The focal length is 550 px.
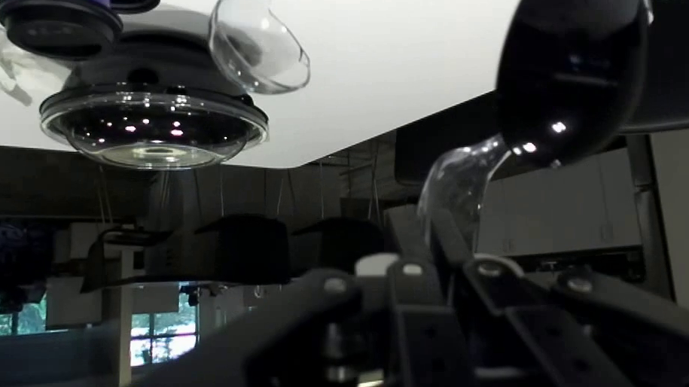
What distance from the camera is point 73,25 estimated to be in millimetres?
367

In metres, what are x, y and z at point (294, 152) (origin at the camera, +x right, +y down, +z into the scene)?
(-0.114, -0.093, 1.248)

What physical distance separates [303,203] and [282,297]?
3761mm

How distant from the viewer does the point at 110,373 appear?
6.55m

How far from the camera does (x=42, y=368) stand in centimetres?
622.3

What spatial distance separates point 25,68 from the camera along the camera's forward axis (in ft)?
2.00

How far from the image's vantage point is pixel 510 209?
15.902 ft

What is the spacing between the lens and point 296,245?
3425 mm

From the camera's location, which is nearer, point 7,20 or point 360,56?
point 7,20

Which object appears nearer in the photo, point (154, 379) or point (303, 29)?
point (154, 379)

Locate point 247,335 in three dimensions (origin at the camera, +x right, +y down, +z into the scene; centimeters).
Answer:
(-1.8, 2.7, 10.3)

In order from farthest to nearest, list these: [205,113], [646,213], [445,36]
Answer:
[646,213] > [445,36] > [205,113]

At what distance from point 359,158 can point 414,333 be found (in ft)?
13.63

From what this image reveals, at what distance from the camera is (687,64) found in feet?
2.73

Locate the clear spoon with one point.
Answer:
(467,175)

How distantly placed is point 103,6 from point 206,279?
9.131 feet

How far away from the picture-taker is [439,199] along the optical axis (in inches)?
6.94

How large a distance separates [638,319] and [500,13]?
1.884 feet
